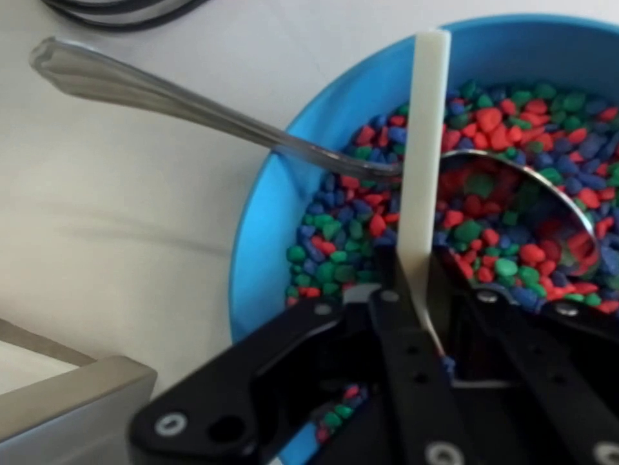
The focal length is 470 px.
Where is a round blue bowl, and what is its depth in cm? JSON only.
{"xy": [261, 256], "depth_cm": 17.0}
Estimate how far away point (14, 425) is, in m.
0.163
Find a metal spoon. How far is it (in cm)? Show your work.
Location: (184, 106)
Edge pixels: (31, 52), (372, 180)
Span in pixels = √((372 - 31)² + (180 - 52)²) = 364 px
True span ≈ 11.1 cm
Distance from the camera = focal length × true span / span in pixels = 470 × 11.1 / 364 = 14.3 cm
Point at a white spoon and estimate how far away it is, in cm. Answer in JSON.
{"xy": [425, 142], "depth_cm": 14.5}
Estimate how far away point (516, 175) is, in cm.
15.6
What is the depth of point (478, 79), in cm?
16.6
